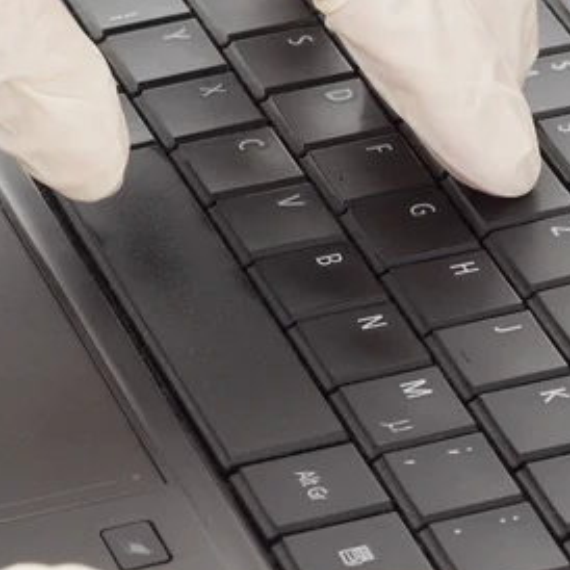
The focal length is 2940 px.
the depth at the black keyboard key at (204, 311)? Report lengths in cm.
Depth: 51.3 cm.
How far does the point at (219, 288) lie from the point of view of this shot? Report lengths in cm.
Somewhere near 51.7 cm.
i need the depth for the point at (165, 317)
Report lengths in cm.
I'd estimate 51.1 cm.
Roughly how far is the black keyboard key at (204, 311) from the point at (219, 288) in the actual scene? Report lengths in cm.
Roughly 0.7 cm.
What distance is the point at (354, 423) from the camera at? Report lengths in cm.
It's 49.9 cm away.
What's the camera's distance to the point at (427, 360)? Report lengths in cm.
Around 51.1 cm.
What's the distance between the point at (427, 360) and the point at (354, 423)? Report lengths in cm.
That's roughly 2.0 cm.
